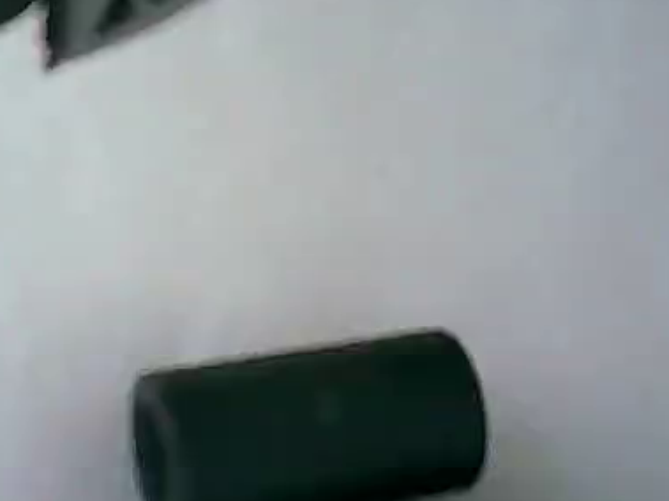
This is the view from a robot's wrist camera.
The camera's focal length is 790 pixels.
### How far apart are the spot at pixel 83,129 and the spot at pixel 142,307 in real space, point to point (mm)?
~49 mm.

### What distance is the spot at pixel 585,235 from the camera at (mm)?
~206 mm.

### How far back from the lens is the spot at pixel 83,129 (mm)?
~203 mm.

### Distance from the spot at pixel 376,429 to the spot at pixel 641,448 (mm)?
~79 mm.

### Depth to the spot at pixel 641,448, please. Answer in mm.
~217 mm.

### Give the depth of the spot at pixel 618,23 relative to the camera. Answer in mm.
~197 mm.

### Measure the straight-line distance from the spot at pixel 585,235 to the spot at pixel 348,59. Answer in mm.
~74 mm.

